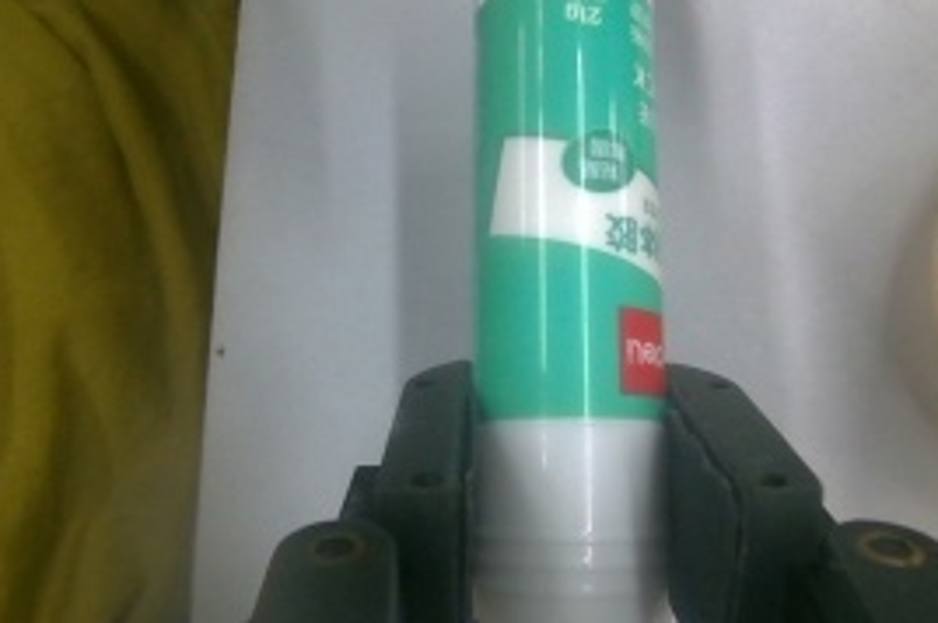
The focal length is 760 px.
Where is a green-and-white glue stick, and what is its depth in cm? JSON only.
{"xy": [572, 369], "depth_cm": 7.5}
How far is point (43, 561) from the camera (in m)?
0.220
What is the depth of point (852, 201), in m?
0.166
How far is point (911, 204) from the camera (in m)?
0.166
